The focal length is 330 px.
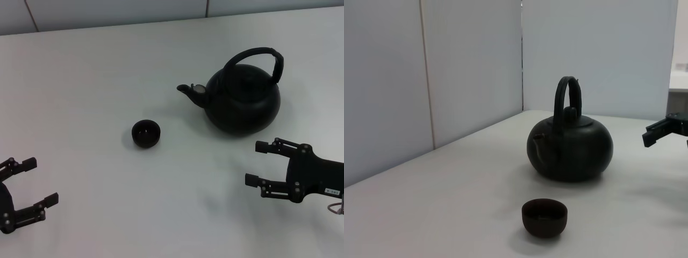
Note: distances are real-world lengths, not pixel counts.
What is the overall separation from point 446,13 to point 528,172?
36.6cm

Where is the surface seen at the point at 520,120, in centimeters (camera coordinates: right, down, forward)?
(2.1, -2.8, 90.2)

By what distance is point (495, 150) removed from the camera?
65.6cm

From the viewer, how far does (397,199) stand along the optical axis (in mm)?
466

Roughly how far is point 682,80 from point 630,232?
5.811 ft

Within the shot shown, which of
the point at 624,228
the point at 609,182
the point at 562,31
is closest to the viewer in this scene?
the point at 624,228

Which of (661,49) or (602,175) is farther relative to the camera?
(661,49)

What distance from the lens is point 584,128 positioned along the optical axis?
48.2 cm

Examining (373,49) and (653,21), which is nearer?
(373,49)

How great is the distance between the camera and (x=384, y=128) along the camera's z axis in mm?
563

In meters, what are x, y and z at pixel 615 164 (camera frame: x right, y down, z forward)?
(0.177, 0.060, 0.566)

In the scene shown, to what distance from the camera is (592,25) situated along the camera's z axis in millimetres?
870

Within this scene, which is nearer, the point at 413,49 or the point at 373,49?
the point at 373,49

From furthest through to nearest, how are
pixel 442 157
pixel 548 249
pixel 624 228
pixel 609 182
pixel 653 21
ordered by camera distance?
pixel 653 21
pixel 442 157
pixel 609 182
pixel 624 228
pixel 548 249

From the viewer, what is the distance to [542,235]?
356mm

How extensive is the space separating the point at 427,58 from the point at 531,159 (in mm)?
292

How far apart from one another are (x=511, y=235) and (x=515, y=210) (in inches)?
2.14

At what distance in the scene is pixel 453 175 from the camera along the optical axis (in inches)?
21.21

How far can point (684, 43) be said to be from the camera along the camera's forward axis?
246.4 centimetres

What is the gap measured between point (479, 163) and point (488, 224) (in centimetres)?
20.4

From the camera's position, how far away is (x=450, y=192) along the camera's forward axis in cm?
48.2

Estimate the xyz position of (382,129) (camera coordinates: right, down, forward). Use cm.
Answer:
(-22.0, -0.3, 56.0)

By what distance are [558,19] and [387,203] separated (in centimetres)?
67.5
